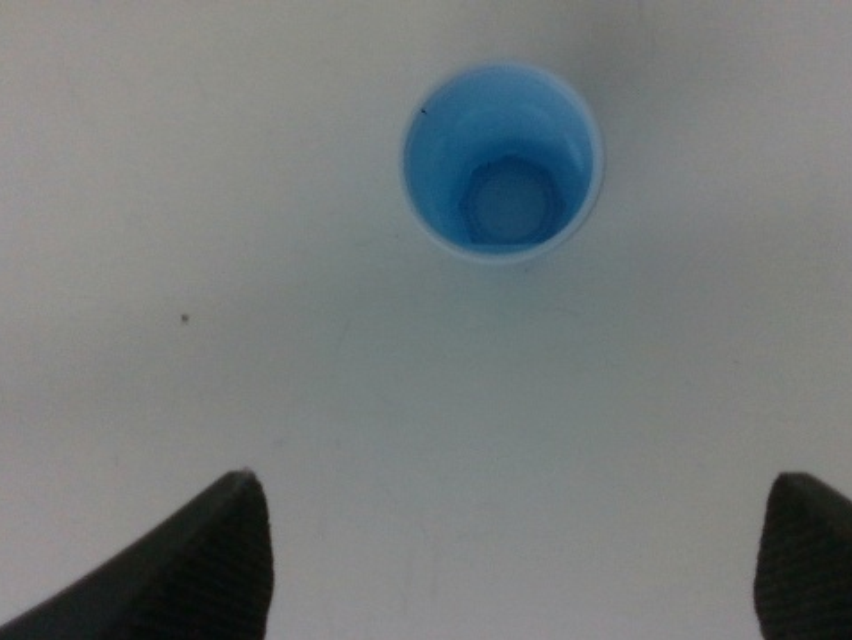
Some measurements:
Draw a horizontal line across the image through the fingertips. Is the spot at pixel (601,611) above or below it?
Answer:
below
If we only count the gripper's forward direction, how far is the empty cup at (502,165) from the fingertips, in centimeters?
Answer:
25.0 cm
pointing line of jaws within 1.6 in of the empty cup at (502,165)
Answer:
yes
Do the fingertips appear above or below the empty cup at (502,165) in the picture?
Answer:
below
